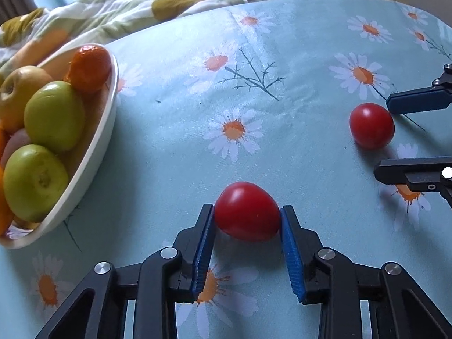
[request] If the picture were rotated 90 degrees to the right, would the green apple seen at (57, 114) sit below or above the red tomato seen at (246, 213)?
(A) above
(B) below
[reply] A
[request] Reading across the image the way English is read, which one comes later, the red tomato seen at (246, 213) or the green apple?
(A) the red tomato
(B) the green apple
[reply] A
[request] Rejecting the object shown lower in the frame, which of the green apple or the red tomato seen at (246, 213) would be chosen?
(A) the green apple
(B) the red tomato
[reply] A
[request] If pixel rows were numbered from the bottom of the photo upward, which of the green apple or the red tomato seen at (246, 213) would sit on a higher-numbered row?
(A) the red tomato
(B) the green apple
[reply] B
